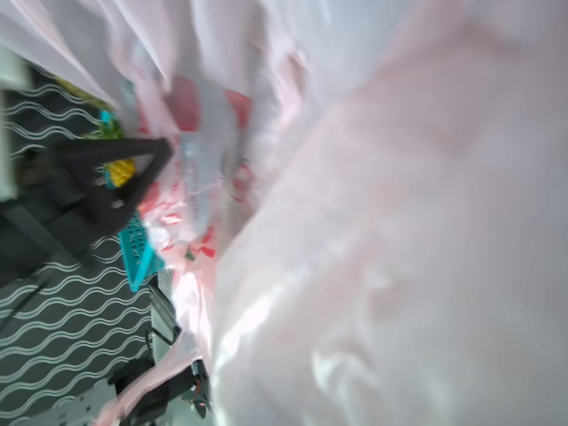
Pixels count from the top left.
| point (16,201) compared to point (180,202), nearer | Point (16,201). |
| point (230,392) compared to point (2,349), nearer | Point (230,392). |
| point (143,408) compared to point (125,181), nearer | Point (125,181). |
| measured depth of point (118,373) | 39 cm. |
